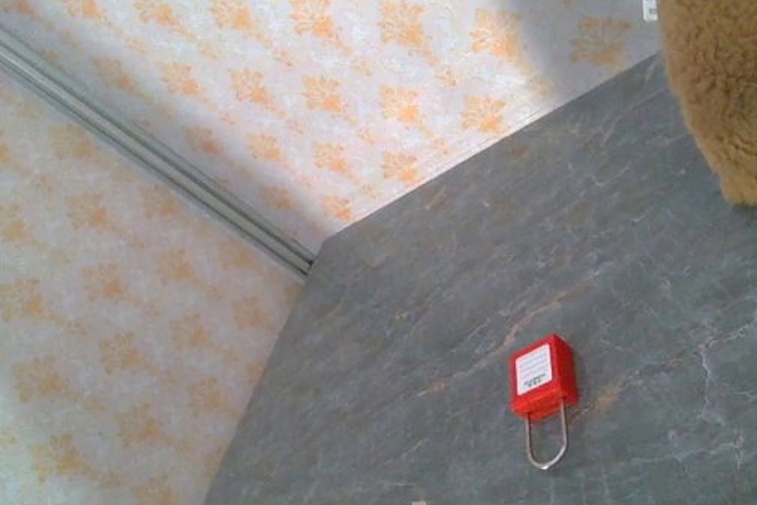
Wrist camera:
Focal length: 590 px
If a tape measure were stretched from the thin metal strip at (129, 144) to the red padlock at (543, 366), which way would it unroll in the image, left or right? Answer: right
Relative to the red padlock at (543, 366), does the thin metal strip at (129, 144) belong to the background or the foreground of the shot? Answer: the background
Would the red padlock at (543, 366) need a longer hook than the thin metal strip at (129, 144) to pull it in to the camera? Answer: no
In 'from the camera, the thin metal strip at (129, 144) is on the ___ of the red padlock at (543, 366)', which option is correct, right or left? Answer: left
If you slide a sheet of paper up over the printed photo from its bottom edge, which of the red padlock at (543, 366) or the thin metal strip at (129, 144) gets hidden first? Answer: the red padlock
